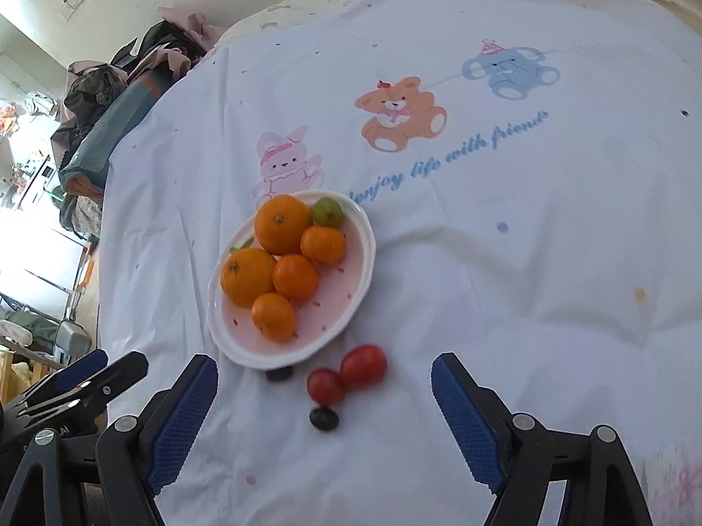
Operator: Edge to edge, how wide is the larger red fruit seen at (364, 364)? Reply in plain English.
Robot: I'd say 3.8 centimeters.
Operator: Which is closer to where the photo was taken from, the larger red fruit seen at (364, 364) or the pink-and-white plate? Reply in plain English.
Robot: The nearer one is the larger red fruit.
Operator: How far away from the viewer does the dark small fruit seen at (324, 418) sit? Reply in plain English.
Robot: About 23.3 centimeters from the camera.
